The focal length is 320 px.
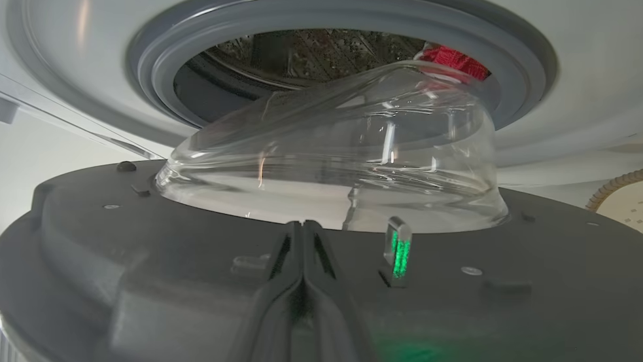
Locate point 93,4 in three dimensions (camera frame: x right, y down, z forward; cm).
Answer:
(-10.4, -8.1, 14.0)

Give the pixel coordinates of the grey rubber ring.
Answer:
[332, 4]

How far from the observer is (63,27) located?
155 mm

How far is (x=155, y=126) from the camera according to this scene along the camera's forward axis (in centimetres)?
31.5

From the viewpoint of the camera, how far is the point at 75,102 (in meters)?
0.246

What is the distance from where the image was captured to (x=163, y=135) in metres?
0.337

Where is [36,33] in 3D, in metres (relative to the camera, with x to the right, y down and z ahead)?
(-0.152, -0.080, 0.159)

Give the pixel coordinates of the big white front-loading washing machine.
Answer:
(594, 41)

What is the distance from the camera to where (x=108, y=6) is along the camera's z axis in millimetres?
142

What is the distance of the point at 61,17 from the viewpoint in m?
0.147

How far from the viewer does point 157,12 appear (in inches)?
5.80

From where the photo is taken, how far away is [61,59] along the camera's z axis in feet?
0.610
